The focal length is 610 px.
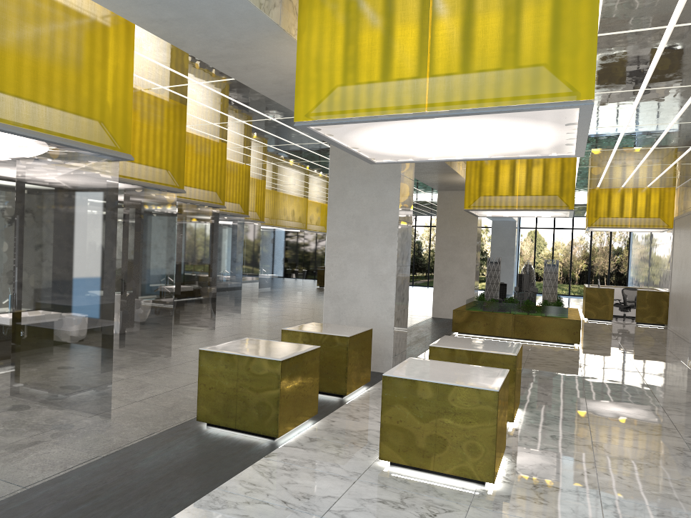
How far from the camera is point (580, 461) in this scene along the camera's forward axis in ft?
29.3

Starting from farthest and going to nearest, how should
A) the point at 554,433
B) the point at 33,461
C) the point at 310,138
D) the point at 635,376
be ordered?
the point at 310,138, the point at 635,376, the point at 554,433, the point at 33,461

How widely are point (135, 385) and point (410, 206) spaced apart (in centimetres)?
764

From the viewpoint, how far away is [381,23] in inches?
281

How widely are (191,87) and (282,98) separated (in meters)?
2.35

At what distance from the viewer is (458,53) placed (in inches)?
272

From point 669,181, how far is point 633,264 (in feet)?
65.3

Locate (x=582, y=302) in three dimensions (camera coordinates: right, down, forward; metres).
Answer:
(14.59, 2.80, 43.53)

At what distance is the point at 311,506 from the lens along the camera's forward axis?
632 centimetres

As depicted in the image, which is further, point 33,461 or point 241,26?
point 241,26

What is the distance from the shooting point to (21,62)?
256 inches

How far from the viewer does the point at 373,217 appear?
46.1 feet

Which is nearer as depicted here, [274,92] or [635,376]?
[274,92]

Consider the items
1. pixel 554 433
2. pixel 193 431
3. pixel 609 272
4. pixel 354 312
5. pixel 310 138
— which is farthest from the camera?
pixel 609 272

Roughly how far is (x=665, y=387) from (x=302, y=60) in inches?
456

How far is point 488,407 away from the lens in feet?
24.3

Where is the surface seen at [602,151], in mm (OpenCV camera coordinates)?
(7388, -3172, 20394)

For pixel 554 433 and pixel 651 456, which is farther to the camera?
pixel 554 433

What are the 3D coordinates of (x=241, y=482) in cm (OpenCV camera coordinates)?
(-116, 250, 672)

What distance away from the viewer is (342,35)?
287 inches

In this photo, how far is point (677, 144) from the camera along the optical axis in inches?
755

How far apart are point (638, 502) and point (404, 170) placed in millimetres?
8235

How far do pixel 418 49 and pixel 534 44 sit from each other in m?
1.12
